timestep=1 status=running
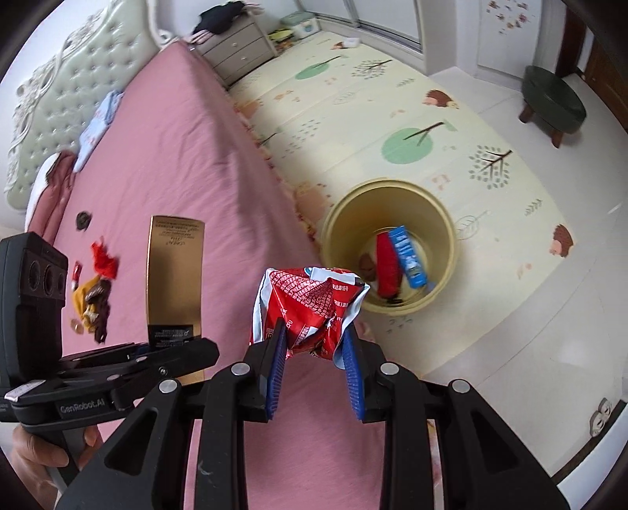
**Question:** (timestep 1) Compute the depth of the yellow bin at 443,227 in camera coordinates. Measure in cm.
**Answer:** Approx. 45.1 cm

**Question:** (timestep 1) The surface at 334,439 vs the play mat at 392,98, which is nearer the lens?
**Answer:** The surface at 334,439

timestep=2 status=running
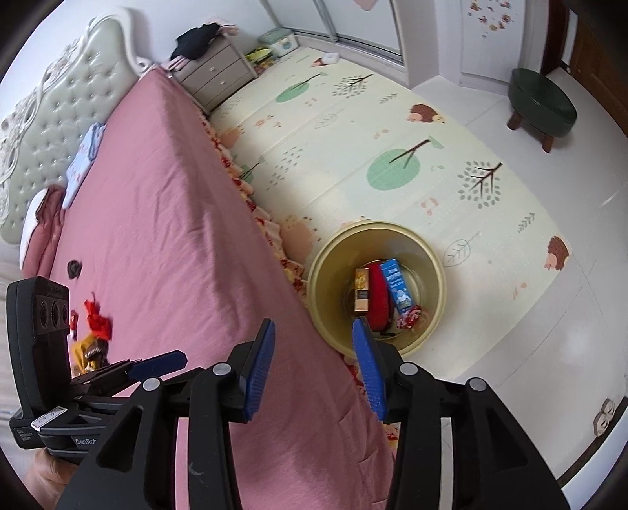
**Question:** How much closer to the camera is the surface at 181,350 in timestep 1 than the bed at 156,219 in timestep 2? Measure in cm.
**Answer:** 25.3 cm

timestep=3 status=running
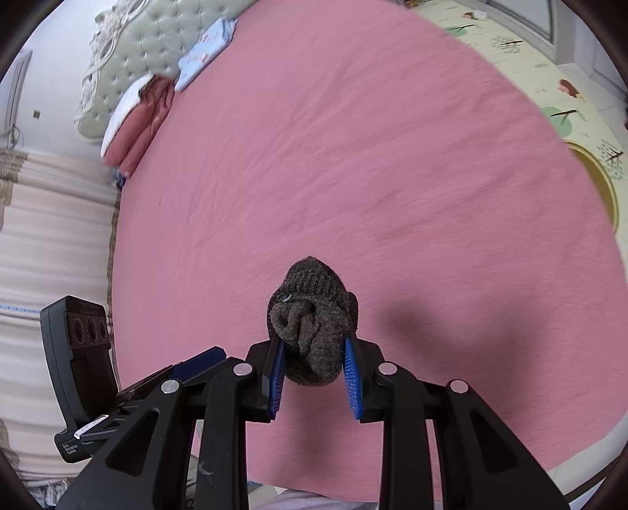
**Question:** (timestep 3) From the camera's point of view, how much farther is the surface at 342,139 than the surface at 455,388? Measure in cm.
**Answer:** Approx. 28.4 cm

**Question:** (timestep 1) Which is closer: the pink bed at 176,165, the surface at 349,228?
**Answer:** The pink bed at 176,165

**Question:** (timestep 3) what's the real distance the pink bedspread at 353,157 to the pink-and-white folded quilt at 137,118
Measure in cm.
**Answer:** Approx. 139.5 cm

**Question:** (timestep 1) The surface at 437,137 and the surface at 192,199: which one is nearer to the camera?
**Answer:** The surface at 192,199

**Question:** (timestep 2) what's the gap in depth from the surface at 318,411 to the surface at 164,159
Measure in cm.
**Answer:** Approx. 14.6 cm

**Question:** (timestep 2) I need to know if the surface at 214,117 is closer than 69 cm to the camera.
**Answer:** No

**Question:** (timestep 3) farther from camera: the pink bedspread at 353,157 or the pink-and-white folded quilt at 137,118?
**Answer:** The pink-and-white folded quilt

